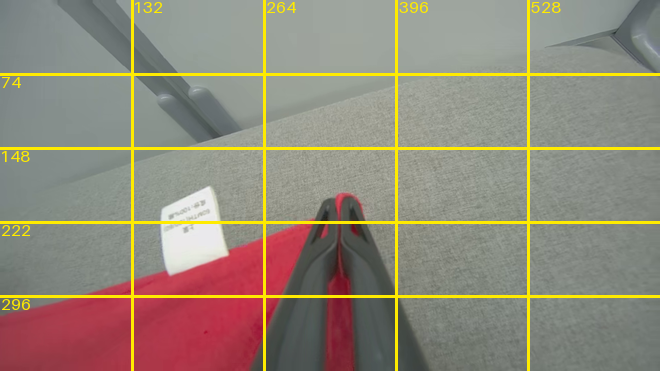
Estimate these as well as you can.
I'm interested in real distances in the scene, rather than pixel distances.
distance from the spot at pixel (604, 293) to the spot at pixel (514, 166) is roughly 8.3 cm
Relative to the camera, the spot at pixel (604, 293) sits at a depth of 12.6 cm.
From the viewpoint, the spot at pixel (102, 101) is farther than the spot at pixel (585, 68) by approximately 27.2 cm.
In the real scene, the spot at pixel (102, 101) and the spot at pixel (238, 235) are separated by 52.2 cm, point to point.
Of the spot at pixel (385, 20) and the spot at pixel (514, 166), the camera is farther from the spot at pixel (385, 20).
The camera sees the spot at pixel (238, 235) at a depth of 17.6 cm.
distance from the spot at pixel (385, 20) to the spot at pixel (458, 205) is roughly 39.8 cm
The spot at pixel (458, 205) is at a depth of 15.9 cm.
